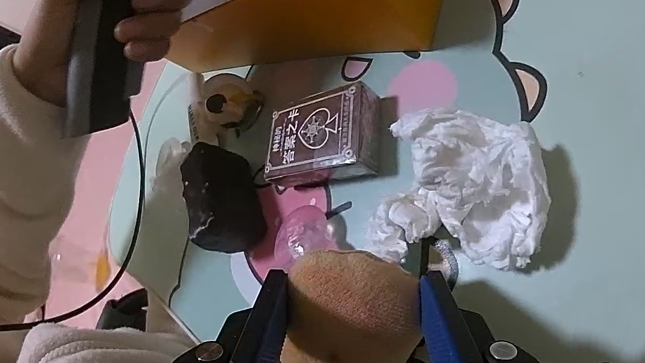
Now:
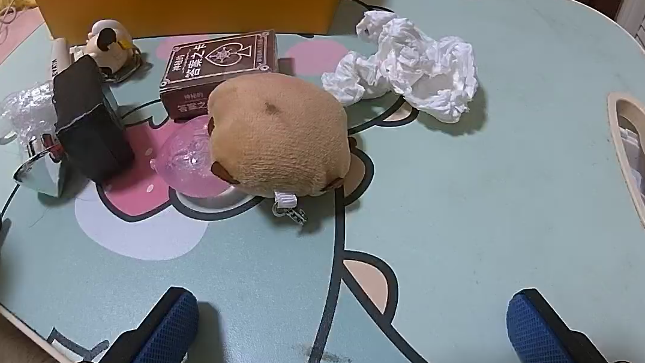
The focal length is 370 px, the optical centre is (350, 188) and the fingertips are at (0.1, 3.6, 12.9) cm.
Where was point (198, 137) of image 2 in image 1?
[306, 224]
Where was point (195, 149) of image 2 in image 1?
[303, 235]
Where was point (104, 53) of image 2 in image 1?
[220, 115]
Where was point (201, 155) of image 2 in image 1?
[306, 241]
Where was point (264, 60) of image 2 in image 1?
[349, 139]
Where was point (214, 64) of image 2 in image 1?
[305, 145]
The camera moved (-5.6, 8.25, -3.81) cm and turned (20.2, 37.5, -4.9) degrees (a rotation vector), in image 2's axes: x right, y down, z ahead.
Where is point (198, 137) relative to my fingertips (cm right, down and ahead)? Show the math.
Same point in image 1: (306, 224)
Lens distortion: small
Corrected for the turn = (306, 224) rotated by (-20.2, -37.5, 4.9) degrees = (-59, 400)
Parallax in y = 400 - 137 = 263 px
Pixels from centre = 400 - 188 = 212 px
Depth = (focal length · move down - pixels from centre · move ahead) / parallax = (370 · 8.25 - 212 · (-3.81)) / 263 = (3052.5 - (-807.72)) / 263 = 3860.22 / 263 = 14.7 cm
Right of the camera ≈ -6.4 cm
Down from the camera ≈ -2.2 cm
From the fingertips = (right, down, depth) - fingertips = (-6.4, -2.2, 14.7) - (0.1, 3.6, 12.9) = (-6.5, -5.8, 1.8) cm
Between the fingers? no
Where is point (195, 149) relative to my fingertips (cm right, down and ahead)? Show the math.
Same point in image 1: (303, 235)
Lens distortion: small
Corrected for the turn = (303, 235) rotated by (-20.2, -37.5, 4.9) degrees = (-72, 421)
Parallax in y = 421 - 149 = 272 px
Pixels from centre = 421 - 188 = 233 px
Depth = (focal length · move down - pixels from centre · move ahead) / parallax = (370 · 8.25 - 233 · (-3.81)) / 272 = (3052.5 - (-887.73)) / 272 = 3940.23 / 272 = 14.5 cm
Right of the camera ≈ -6.5 cm
Down from the camera ≈ -1.6 cm
From the fingertips = (right, down, depth) - fingertips = (-6.5, -1.6, 14.5) - (0.1, 3.6, 12.9) = (-6.6, -5.2, 1.6) cm
Between the fingers? no
